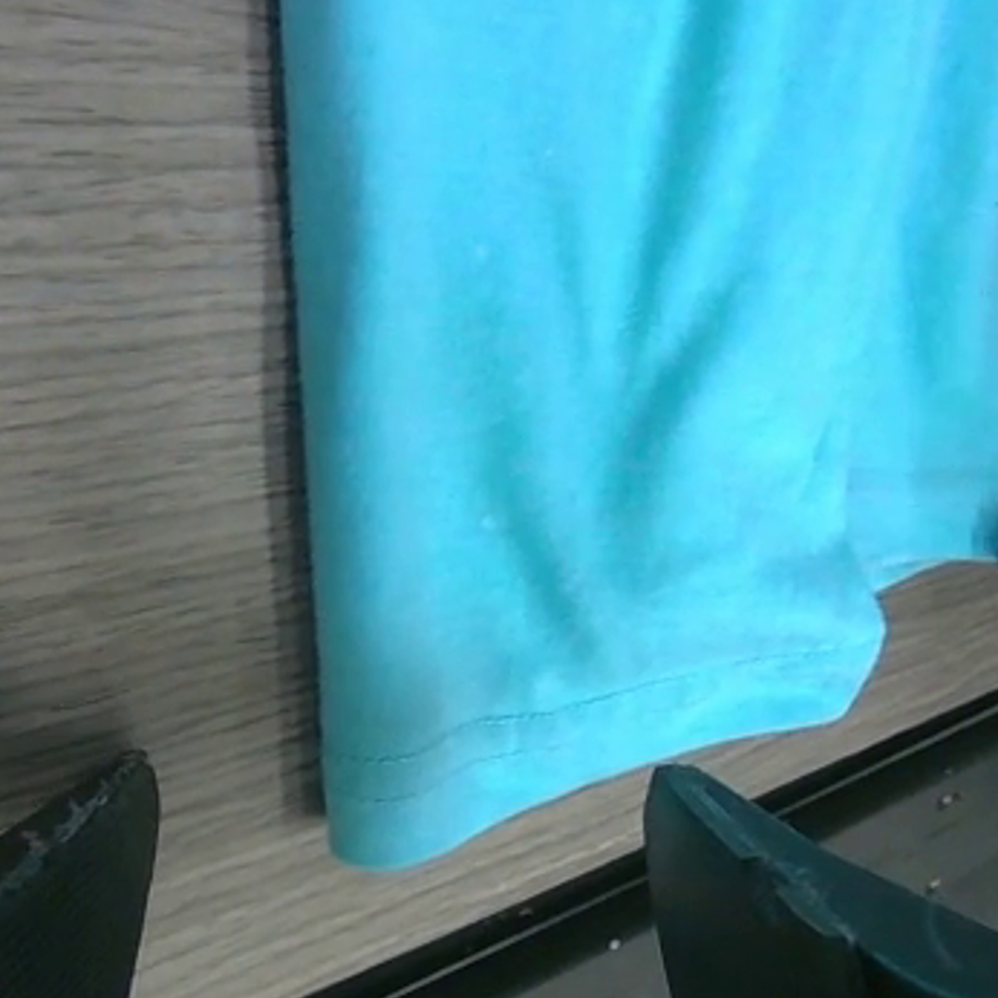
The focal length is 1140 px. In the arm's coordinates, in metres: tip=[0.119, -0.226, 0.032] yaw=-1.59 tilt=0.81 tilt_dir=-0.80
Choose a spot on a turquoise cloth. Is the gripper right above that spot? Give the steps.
Turquoise cloth: at (696, 249)
Spot straight below the gripper: (361, 763)
Gap right in the image ≈ 0.060 m
Gap up in the image ≈ 0.067 m
Image right, in the arm's axes = (cos(yaw), sin(yaw)) = (cos(-1.59), sin(-1.59)) = (-0.019, -1.000)
Image up, in the arm's axes = (-sin(yaw), cos(yaw)) = (1.000, -0.019)
Move = gap right × image right + gap up × image up = 0.060 × (-0.019, -1.000) + 0.067 × (1.000, -0.019) = (0.066, -0.061) m
Target = tip + move = (0.119, -0.226) + (0.066, -0.061) = (0.185, -0.287) m
Distance to move = √(0.066² + (-0.061)²) = 0.090 m
Lined up (within 0.02 m)? 0.090 ≥ 0.02, so no
